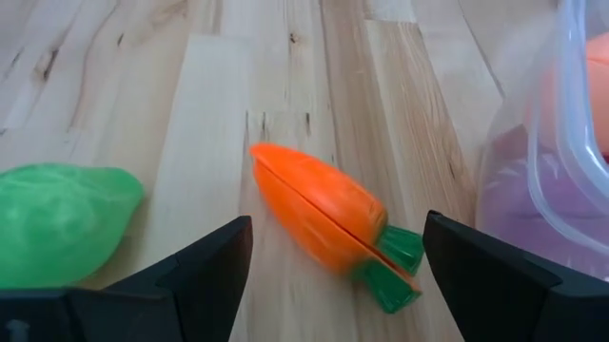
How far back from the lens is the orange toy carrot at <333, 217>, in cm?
12cm
